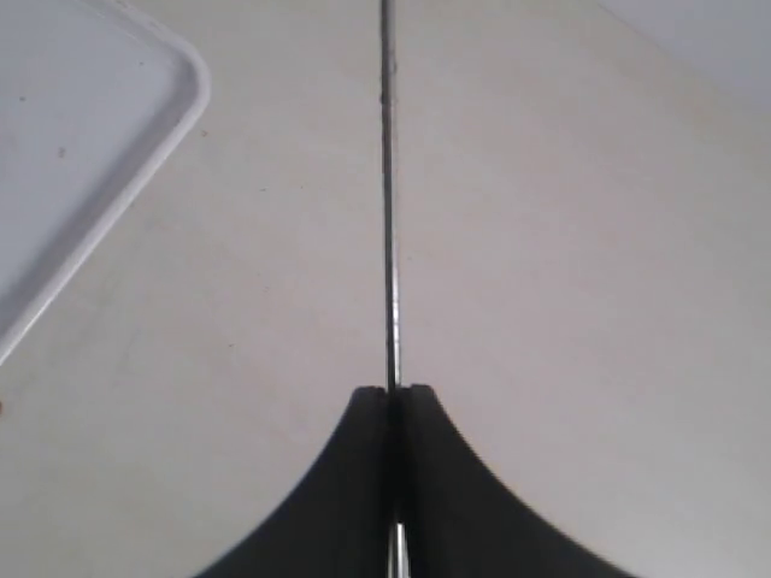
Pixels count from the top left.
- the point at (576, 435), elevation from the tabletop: 0.0 inches
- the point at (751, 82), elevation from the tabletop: 0.6 inches
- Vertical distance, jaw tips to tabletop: 7.4 inches
